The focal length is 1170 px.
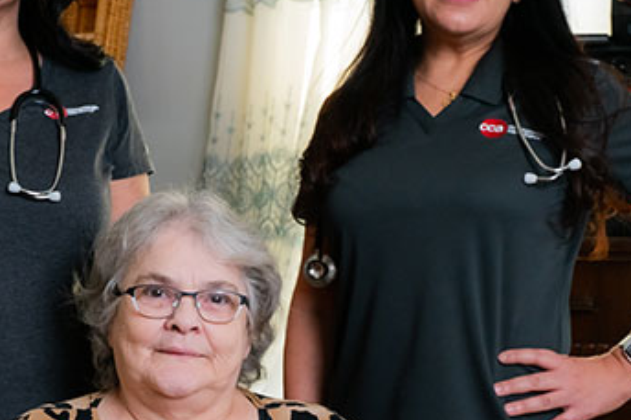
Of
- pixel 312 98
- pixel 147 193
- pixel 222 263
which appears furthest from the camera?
pixel 312 98

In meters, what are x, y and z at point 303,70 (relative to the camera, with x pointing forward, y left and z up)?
(3.13, 0.03, 0.37)

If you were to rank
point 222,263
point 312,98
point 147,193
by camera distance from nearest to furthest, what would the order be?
point 222,263, point 147,193, point 312,98

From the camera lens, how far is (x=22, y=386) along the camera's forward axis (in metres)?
1.44

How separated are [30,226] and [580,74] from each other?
0.74m

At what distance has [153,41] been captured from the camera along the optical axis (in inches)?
133

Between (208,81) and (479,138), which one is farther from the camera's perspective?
(208,81)

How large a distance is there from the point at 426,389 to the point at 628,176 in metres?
0.40

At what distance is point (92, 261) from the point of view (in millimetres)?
1478

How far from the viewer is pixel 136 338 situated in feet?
4.49

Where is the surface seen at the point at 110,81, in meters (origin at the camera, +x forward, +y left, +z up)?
(1.62, 0.29, 0.18)

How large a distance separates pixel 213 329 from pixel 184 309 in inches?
1.7

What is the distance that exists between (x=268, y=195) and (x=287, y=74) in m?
0.32

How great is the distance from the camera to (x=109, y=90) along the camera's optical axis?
63.3 inches

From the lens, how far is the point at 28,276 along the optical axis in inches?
56.8

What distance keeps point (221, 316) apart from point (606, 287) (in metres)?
1.24

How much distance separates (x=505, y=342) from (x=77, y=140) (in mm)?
614

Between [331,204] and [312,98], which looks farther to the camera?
[312,98]

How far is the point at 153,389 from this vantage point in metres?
1.37

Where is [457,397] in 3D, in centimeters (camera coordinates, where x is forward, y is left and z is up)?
(148, -18, -24)

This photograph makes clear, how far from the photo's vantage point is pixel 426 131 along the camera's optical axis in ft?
5.15

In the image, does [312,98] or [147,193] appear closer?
[147,193]

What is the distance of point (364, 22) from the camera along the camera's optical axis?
3.07 metres
